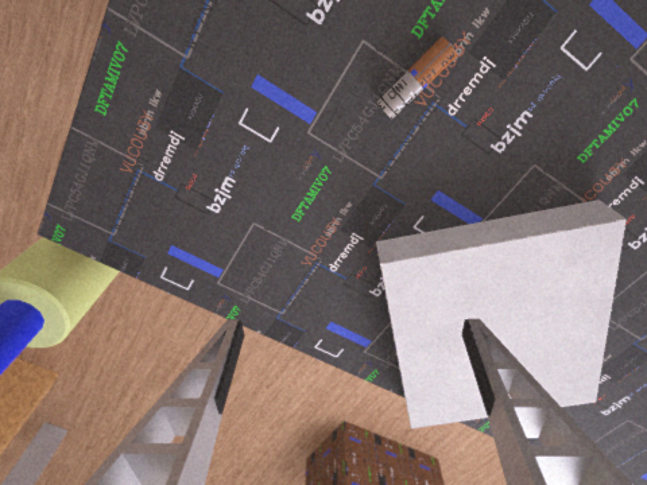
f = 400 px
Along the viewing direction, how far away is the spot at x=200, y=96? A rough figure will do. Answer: Roughly 323 millimeters.
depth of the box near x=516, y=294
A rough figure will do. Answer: It's 365 millimeters away.
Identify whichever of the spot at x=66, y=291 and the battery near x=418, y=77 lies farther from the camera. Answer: My answer is the spot at x=66, y=291.
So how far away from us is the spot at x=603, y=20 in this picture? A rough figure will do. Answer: It's roughly 290 millimeters from the lens.
